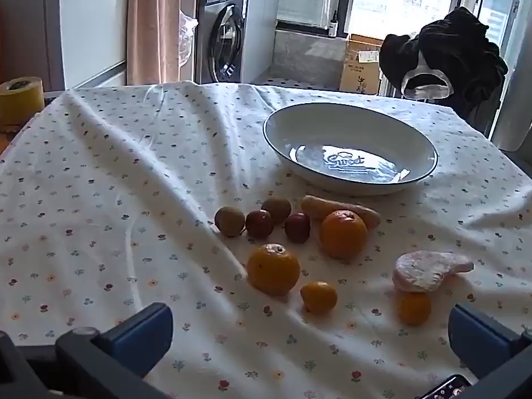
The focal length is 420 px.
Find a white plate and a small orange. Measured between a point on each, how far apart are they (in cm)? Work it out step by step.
White plate: at (346, 150), depth ≈ 53.6 cm
Small orange: at (271, 267), depth ≈ 31.0 cm
Gap in the image plane ≈ 13.9 cm
Depth gap = 53.6 − 31.0 = 22.6 cm
Total distance = √(gap in the image plane² + depth gap²) = √(13.9² + 22.6²) = 26.5 cm
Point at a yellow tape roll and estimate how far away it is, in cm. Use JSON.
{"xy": [18, 99], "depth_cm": 48.9}
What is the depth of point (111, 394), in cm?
6.5
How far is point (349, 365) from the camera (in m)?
0.270
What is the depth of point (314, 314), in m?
0.313
